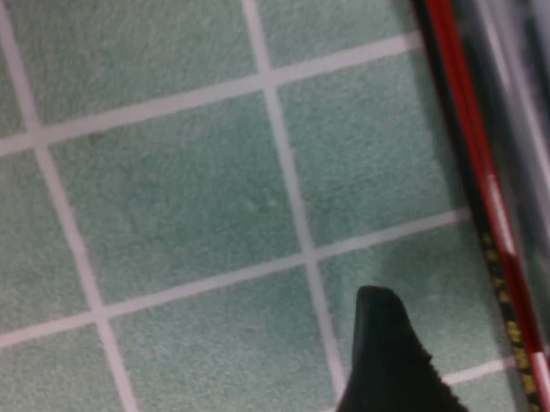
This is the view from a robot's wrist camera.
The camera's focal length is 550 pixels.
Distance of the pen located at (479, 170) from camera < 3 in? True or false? False
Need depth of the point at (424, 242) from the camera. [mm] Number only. 117
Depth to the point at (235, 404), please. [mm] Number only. 116
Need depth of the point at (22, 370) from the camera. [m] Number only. 0.109
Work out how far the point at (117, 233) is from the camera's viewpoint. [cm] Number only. 10.8
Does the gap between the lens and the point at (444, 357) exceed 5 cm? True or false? True
